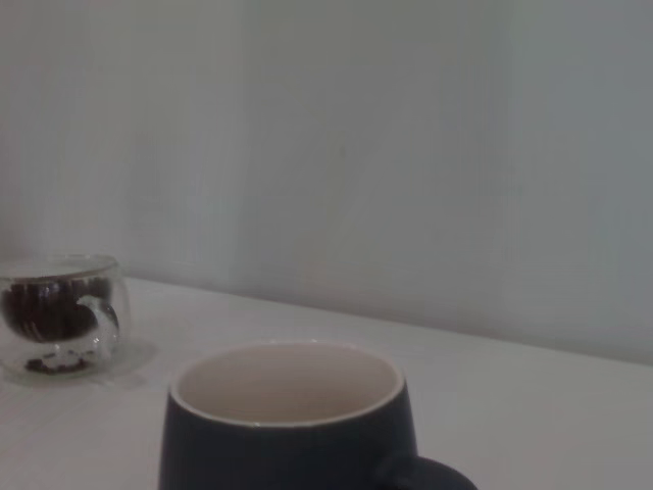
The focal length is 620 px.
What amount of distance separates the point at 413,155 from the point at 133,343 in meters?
0.29

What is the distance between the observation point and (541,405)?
1.375 feet

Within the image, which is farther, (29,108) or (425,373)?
(29,108)

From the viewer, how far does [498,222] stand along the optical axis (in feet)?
1.70

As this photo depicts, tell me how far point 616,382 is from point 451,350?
0.410 ft

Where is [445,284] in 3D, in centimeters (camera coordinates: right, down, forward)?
(10.0, 3.4, 55.1)

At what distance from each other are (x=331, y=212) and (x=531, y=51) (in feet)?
0.73

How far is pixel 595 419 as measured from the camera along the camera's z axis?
0.40m

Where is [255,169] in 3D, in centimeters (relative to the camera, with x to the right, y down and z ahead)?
(-7.8, -7.6, 61.5)

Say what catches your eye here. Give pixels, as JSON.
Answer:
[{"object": "glass", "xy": [61, 312]}, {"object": "gray cup", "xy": [292, 428]}]

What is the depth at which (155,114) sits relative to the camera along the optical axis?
656 millimetres

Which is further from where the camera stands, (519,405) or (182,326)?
(182,326)

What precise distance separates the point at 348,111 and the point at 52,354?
0.31m

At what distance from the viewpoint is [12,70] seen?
2.411 ft

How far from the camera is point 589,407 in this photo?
1.367 ft

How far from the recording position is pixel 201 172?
64.7 centimetres

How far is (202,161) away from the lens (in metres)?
0.64
